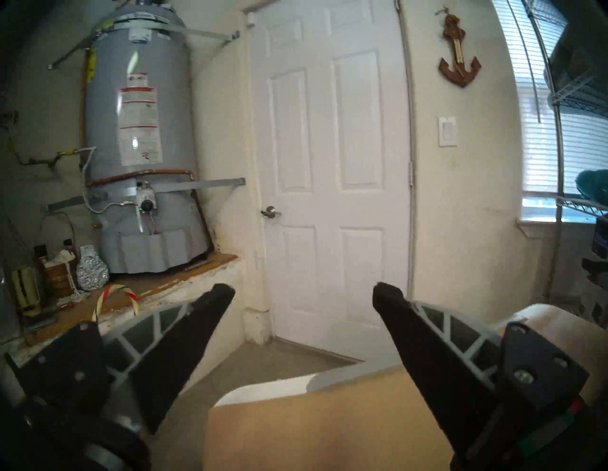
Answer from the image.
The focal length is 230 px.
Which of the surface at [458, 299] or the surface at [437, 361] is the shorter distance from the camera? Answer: the surface at [437, 361]
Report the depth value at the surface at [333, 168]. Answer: roughly 111.2 centimetres
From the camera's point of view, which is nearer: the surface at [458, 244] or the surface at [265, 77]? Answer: the surface at [458, 244]
